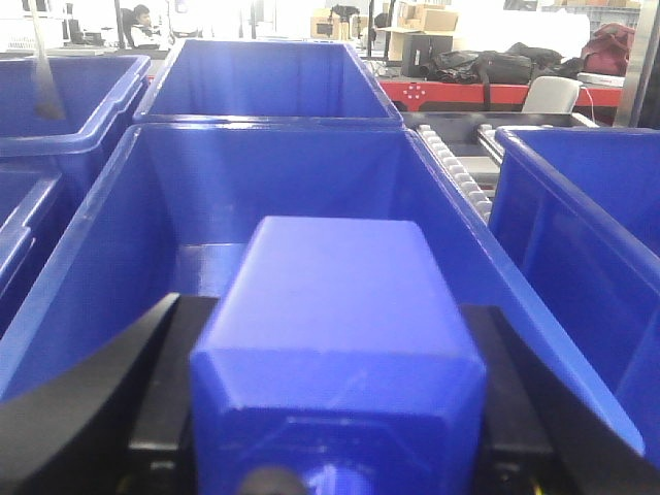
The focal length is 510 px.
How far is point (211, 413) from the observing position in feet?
0.225

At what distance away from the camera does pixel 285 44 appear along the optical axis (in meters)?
0.985

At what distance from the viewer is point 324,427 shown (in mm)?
67

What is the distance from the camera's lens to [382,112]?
70.5 cm

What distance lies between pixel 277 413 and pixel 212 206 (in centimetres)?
61.0

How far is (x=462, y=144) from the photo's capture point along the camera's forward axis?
1.103 metres

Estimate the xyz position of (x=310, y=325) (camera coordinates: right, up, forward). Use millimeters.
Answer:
(-1, -16, 78)

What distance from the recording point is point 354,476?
69 millimetres

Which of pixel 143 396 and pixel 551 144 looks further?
pixel 551 144

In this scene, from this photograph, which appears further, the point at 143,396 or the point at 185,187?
the point at 185,187

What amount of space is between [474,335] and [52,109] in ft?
2.573

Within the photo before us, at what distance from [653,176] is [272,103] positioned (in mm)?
652

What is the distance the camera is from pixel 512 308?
14.69 inches

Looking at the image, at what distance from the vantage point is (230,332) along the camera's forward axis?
77mm

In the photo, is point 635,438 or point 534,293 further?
point 534,293

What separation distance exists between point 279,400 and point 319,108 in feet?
3.239

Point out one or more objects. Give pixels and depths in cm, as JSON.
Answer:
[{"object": "deep blue bin", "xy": [300, 190], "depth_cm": 66.1}, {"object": "blue block", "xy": [335, 330], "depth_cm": 7.7}]

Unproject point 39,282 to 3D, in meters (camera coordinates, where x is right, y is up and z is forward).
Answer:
(-0.188, -0.039, 0.350)
